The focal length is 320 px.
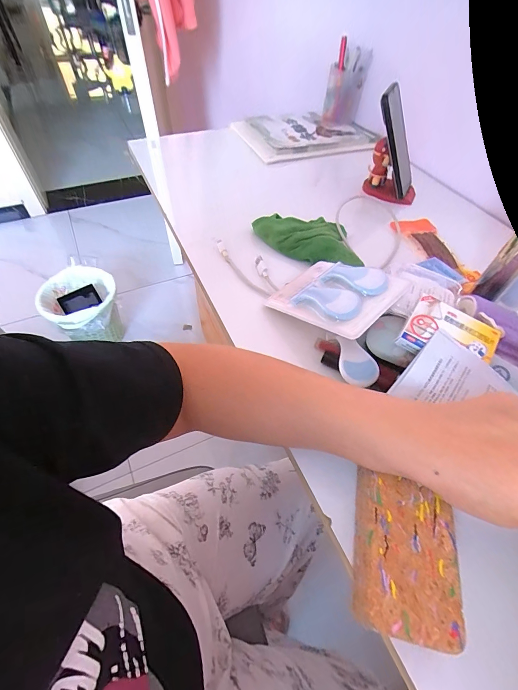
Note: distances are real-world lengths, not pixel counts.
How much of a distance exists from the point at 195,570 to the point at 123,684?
0.215 m

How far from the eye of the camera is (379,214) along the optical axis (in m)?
0.570

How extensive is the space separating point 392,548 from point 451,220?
2.630 feet

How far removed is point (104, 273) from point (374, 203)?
2.931 feet

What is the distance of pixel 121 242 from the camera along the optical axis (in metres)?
1.502

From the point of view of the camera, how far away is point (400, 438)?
0.718ft

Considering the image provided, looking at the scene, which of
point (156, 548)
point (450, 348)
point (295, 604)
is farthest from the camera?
point (295, 604)

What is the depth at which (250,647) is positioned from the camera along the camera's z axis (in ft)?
1.360

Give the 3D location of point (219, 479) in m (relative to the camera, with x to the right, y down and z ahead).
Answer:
(-0.062, 0.213, 0.506)

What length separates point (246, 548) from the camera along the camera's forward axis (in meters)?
0.451

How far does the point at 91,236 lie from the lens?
1.518m

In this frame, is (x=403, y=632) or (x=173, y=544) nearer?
(x=403, y=632)

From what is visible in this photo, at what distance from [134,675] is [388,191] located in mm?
701

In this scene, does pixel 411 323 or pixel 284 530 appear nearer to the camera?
pixel 411 323

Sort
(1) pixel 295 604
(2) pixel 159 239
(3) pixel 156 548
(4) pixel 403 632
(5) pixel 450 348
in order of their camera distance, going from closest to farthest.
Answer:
(4) pixel 403 632
(5) pixel 450 348
(3) pixel 156 548
(1) pixel 295 604
(2) pixel 159 239

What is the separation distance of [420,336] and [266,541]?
371 mm

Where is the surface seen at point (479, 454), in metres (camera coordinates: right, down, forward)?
(0.142, 0.071, 0.205)

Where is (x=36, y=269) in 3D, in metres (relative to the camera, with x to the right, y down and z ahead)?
(-1.058, -0.360, 1.524)

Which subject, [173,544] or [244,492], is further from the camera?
[244,492]

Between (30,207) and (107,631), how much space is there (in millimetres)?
2361

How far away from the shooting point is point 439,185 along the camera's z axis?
2.412 ft

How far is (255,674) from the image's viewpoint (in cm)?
38.2

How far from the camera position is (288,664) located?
1.335ft
